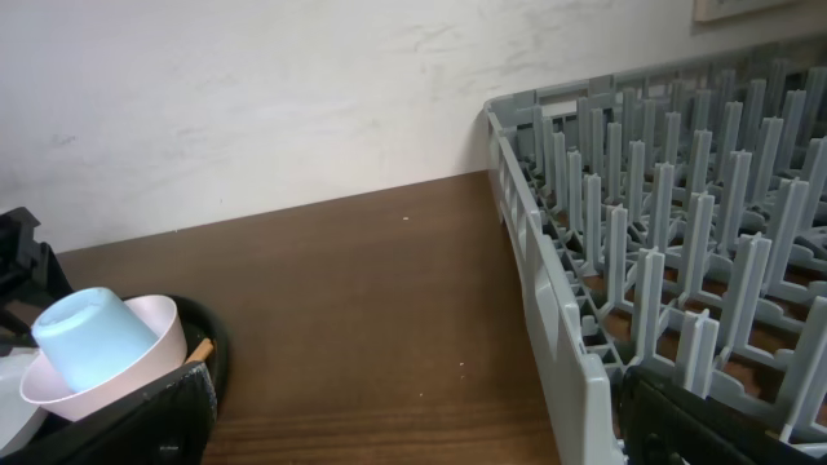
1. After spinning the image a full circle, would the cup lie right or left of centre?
Left
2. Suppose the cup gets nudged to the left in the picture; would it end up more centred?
No
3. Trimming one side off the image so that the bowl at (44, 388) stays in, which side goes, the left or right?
Right
